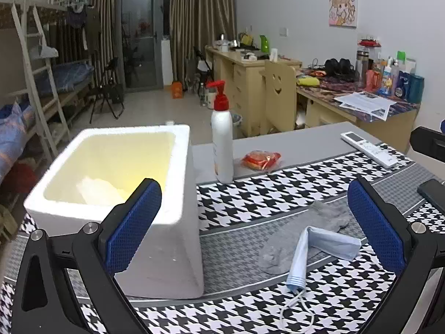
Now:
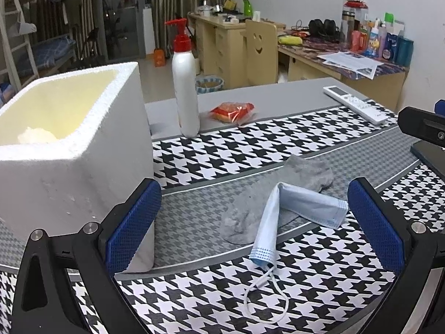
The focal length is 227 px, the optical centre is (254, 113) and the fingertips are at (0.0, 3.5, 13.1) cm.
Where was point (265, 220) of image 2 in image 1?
[297, 255]
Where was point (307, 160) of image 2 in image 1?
[327, 204]
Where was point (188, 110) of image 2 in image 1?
[225, 160]
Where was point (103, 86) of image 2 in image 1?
[167, 150]
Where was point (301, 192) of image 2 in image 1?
[325, 233]
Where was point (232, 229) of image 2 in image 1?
[269, 263]
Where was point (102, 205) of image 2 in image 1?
[184, 253]
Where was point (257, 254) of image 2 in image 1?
[292, 281]
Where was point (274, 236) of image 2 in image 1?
[304, 267]
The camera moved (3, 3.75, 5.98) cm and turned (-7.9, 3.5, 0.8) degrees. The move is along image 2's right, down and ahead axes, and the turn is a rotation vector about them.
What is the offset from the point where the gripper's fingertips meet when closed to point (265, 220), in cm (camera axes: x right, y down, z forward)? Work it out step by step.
Match in image 1: (297, 255)
Lens distortion: too large to triangulate
Depth by eye ≈ 19.9 cm
Right of the camera ≈ 1.0 cm
Down from the camera ≈ 10.1 cm
Offset = (right, down, depth) - fingertips = (1.0, 10.1, 19.9) - (0.0, 3.5, 13.1) = (1.0, 6.6, 6.8) cm
Would closing now pinch that exact spot? no
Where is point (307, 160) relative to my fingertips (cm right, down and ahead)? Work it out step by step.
Match in image 1: (327, 204)
Lens distortion: too large to triangulate
Depth by eye ≈ 31.9 cm
Right of the camera ≈ 7.7 cm
Down from the camera ≈ 6.8 cm
Offset = (right, down, depth) - fingertips = (7.7, 6.8, 31.9) - (0.0, 3.5, 13.1) = (7.7, 3.3, 18.8) cm
Would closing now pinch that exact spot? no
